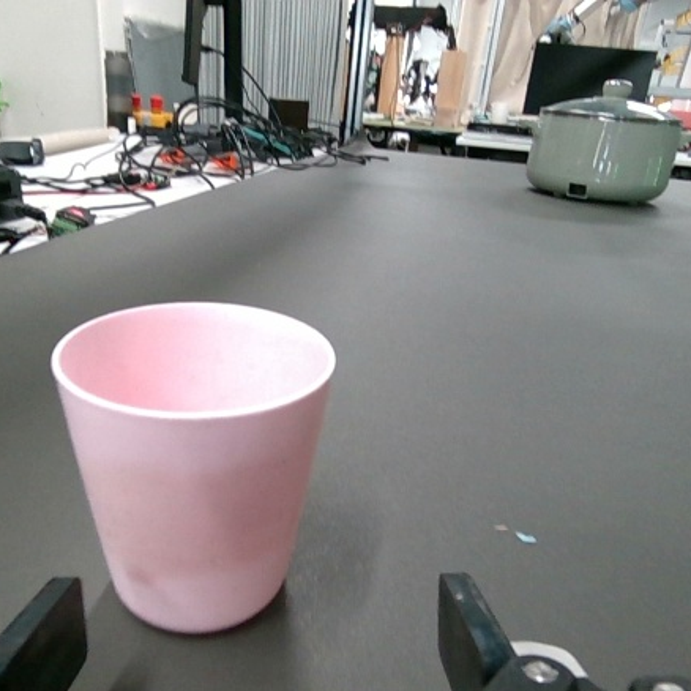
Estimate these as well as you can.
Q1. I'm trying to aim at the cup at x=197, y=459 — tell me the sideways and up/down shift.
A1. left 1.5 cm, then up 4.6 cm

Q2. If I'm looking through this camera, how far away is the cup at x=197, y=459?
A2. 14.5 cm

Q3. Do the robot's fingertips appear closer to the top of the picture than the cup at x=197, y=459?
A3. no

